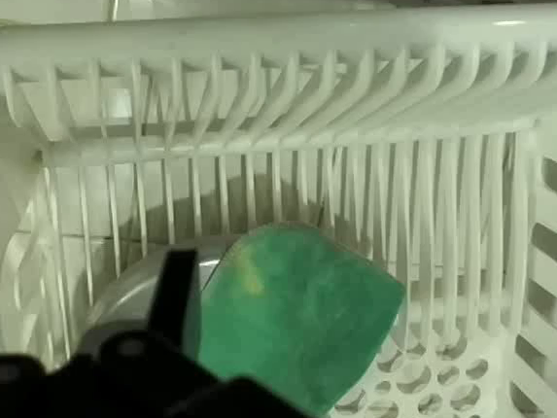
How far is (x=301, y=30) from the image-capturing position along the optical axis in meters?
0.268

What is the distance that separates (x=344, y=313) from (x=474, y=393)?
0.171 meters

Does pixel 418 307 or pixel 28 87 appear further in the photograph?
pixel 418 307

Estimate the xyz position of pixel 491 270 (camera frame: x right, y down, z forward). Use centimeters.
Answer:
(13.0, 3.8, 44.0)

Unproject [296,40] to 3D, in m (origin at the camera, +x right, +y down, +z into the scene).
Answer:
(0.007, -0.064, 0.268)

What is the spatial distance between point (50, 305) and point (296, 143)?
16.5 cm

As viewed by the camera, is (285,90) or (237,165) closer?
(285,90)

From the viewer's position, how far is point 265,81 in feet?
1.049

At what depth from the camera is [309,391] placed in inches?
14.45

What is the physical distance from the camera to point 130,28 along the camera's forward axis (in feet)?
0.866

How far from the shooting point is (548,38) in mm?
292

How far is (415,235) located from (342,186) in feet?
0.186

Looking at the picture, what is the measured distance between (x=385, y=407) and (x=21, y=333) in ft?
0.792

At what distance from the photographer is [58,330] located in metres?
0.408

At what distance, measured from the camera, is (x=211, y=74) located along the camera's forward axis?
0.280 meters

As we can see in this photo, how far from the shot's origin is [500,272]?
17.22 inches

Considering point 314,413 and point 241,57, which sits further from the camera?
point 314,413

